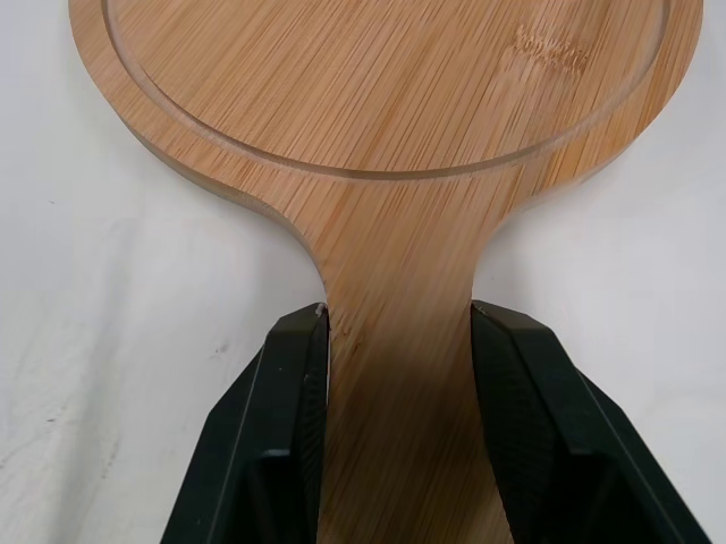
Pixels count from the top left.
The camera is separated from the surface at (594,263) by 13cm.
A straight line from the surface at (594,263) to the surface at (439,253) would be 6cm long.
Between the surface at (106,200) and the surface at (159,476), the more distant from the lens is the surface at (106,200).
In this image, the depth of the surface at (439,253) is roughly 10cm.
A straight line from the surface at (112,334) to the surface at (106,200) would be 4cm long.
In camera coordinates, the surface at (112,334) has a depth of 11cm.
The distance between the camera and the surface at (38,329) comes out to 11cm.
